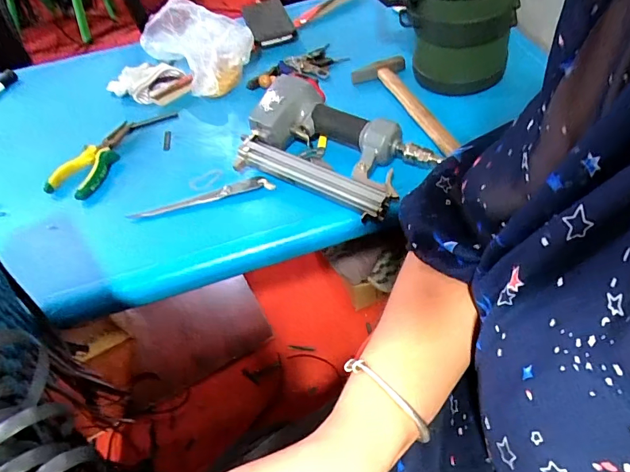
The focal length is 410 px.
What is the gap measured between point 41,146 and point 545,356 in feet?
2.659

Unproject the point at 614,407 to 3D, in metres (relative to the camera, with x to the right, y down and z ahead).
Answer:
(0.122, 0.070, 0.149)

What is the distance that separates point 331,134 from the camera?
1.928ft

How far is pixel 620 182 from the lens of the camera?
0.159 meters

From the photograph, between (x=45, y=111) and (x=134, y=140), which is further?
(x=45, y=111)

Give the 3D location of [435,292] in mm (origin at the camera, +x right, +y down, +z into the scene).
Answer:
(86, 41, 280)

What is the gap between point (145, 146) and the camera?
0.675 meters

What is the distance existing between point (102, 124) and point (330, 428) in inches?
27.60

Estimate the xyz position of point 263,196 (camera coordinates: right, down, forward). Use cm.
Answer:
(-6.5, -5.1, 56.1)

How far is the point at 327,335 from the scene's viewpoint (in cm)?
107.9

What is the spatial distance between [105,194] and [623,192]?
0.609 metres

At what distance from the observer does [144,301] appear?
50.7cm

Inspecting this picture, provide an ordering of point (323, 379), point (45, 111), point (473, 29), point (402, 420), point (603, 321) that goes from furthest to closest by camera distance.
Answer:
point (323, 379), point (45, 111), point (473, 29), point (402, 420), point (603, 321)

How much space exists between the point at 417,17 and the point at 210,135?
358 millimetres

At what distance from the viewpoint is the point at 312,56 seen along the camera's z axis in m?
0.746

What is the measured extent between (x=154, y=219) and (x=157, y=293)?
110mm

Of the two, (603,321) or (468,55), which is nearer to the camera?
(603,321)

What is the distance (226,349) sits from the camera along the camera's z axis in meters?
1.035

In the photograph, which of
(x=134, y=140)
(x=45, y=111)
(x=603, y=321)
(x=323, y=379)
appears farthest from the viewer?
(x=323, y=379)

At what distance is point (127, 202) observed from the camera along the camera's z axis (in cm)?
58.6

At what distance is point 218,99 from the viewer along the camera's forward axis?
2.376 ft

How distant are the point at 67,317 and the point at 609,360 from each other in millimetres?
530
